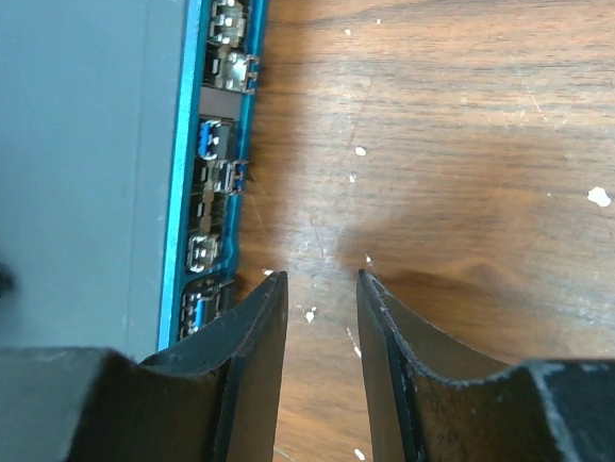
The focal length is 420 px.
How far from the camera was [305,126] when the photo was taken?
16.8cm

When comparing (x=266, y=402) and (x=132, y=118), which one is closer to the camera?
(x=266, y=402)

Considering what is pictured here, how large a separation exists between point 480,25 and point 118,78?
4.94 inches

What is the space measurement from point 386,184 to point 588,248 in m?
0.071

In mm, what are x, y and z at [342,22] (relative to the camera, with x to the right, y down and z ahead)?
(13, -78, 155)

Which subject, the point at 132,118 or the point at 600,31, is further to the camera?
the point at 132,118

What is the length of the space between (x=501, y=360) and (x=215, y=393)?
12.6cm

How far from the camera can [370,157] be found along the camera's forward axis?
158 mm

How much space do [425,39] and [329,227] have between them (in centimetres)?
7.7

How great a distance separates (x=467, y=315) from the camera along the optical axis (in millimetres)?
152

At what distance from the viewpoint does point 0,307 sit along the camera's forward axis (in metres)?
0.204

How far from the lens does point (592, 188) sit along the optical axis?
128 millimetres

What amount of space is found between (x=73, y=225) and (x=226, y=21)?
0.101 metres

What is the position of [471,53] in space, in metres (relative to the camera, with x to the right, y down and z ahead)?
(0.055, -0.059, 0.137)

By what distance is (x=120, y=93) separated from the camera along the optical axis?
150mm

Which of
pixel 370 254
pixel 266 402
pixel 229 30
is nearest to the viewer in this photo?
pixel 266 402

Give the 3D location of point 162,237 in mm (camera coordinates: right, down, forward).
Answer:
(-52, 2, 153)

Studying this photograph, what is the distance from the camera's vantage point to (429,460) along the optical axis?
6.0 centimetres

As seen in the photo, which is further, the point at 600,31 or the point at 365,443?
the point at 365,443

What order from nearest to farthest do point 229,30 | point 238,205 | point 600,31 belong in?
point 600,31 < point 229,30 < point 238,205

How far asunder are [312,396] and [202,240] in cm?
8.7

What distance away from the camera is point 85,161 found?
6.44 inches

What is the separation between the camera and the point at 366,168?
0.160 m
